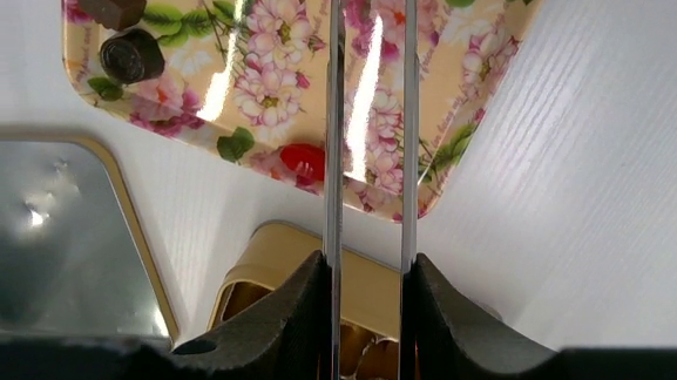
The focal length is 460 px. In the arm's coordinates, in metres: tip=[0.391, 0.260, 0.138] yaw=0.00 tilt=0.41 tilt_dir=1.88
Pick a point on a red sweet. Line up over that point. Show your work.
Red sweet: at (303, 157)
Spot straight below the gripper: (400, 139)
Gap right in the image: about -0.052 m
Gap up in the image: about -0.009 m
Image right, in the arm's axes = (cos(yaw), sin(yaw)) = (cos(0.00), sin(0.00)) = (1.000, 0.000)
Image up, in the arm's axes = (-sin(yaw), cos(yaw)) = (0.000, 1.000)
Move = gap right * image right + gap up * image up = -0.052 * (1.000, 0.000) + (-0.009) * (0.000, 1.000) = (-0.052, -0.009) m
Target = tip + move = (0.391, 0.260) + (-0.052, -0.009) = (0.339, 0.251) m
Distance to move = sqrt((-0.052)^2 + (-0.009)^2) = 0.053 m
Lined up already (within 0.02 m)? 0.053 >= 0.02, so no
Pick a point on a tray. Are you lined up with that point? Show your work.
Tray: at (241, 27)
Spot straight below the gripper: (400, 139)
Gap right in the image: about -0.082 m
Gap up in the image: about 0.057 m
Image right, in the arm's axes = (cos(yaw), sin(yaw)) = (cos(0.00), sin(0.00)) = (1.000, 0.000)
Image up, in the arm's axes = (-sin(yaw), cos(yaw)) = (0.000, 1.000)
Move = gap right * image right + gap up * image up = -0.082 * (1.000, 0.000) + 0.057 * (0.000, 1.000) = (-0.082, 0.057) m
Target = tip + move = (0.391, 0.260) + (-0.082, 0.057) = (0.309, 0.317) m
Distance to move = sqrt((-0.082)^2 + 0.057^2) = 0.100 m
Lined up (within 0.02 m)? 0.100 >= 0.02, so no
